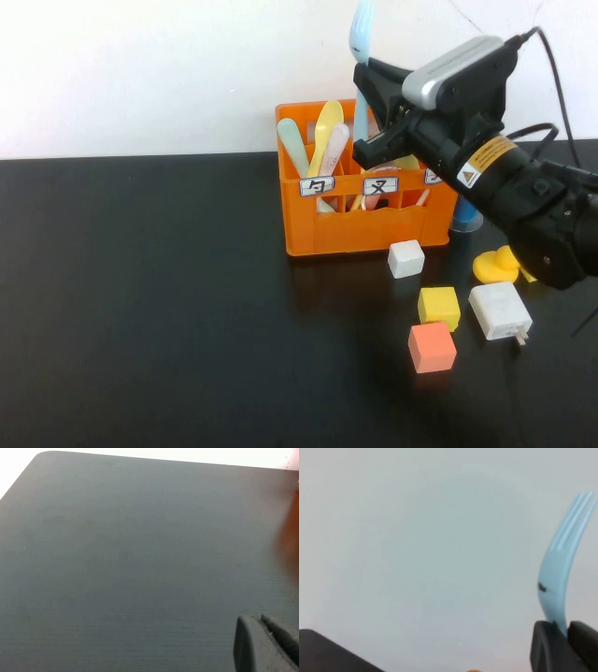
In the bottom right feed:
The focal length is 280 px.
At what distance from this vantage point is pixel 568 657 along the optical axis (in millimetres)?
86

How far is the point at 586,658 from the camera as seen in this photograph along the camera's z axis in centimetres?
8.6

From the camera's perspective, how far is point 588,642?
96 millimetres

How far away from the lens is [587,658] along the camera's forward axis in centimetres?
8.6

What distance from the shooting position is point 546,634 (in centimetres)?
10.9

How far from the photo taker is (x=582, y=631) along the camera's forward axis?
104mm

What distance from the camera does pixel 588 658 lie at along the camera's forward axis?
0.086m

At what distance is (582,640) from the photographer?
0.317 ft
